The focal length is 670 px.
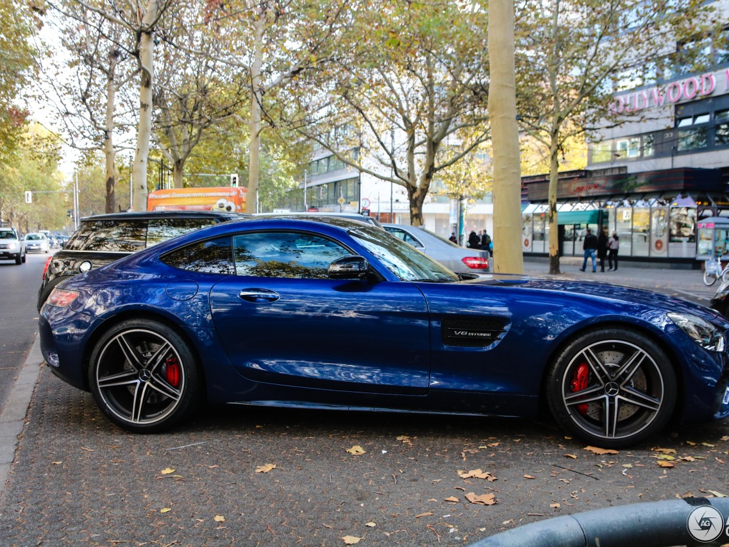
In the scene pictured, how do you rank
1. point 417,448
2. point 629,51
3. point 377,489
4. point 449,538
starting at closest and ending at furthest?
point 449,538 → point 377,489 → point 417,448 → point 629,51

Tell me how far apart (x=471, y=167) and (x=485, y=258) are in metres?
30.3

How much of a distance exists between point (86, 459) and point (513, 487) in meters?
2.43

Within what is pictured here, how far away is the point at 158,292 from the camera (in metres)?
4.45

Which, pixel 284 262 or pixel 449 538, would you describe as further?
pixel 284 262

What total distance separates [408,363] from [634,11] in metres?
28.5

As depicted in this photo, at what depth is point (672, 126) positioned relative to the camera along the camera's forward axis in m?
30.8

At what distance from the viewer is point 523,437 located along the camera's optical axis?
13.9 ft

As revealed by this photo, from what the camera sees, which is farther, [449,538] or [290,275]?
[290,275]

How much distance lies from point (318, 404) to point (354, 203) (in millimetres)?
57432

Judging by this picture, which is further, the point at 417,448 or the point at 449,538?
the point at 417,448

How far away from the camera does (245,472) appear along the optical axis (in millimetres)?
3665

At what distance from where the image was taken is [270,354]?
423 centimetres

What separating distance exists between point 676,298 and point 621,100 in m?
31.2

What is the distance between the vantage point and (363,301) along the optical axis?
13.5 feet

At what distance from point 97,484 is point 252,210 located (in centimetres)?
2055

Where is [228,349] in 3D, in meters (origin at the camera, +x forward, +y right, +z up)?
(4.28, -0.86, -0.48)

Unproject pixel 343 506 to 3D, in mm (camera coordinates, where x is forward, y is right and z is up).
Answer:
(3193, -97, -1108)

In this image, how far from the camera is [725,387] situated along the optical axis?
398cm

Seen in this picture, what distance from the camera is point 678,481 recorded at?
343 centimetres

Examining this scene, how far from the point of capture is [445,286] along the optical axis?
412 centimetres

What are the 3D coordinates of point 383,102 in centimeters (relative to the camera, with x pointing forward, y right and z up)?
(2584, 74, 656)

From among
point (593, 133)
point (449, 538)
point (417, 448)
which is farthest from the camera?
point (593, 133)
